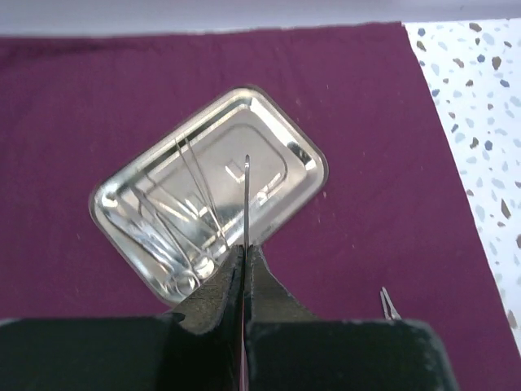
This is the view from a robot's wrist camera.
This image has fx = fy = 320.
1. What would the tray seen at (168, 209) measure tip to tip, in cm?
The estimated length of the tray seen at (168, 209) is 25.2 cm.
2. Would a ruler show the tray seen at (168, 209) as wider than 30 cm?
No.
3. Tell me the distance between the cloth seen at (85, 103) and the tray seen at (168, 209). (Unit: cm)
Straight-line distance, the cloth seen at (85, 103) to the tray seen at (168, 209): 16.6 cm.
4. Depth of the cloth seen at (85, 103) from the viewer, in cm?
The cloth seen at (85, 103) lies at roughly 37.6 cm from the camera.
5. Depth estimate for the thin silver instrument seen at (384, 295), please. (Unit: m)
The camera is separated from the thin silver instrument seen at (384, 295) by 0.363 m.
